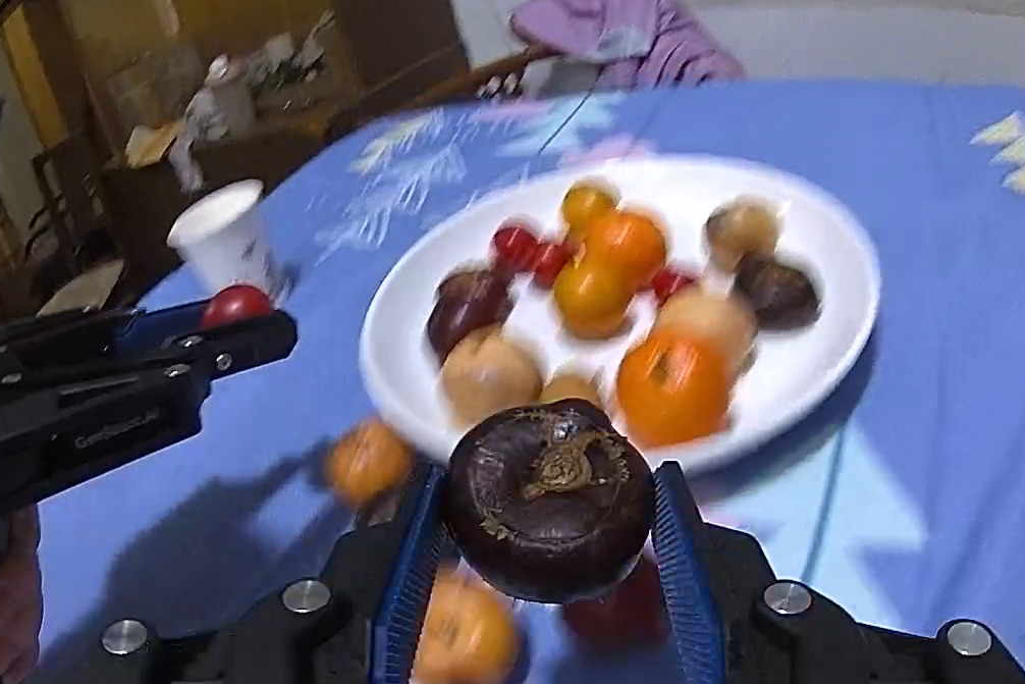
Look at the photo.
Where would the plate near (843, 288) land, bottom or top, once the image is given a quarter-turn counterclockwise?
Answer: top
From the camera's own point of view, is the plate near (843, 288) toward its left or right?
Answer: right
